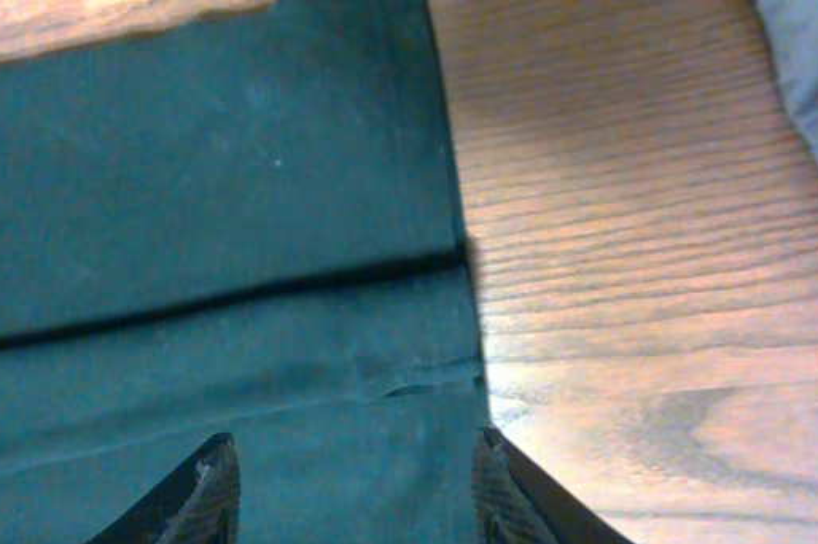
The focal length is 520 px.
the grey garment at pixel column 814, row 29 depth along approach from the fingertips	0.116 metres.
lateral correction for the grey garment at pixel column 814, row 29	Right.
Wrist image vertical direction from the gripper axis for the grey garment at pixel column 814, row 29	Up.
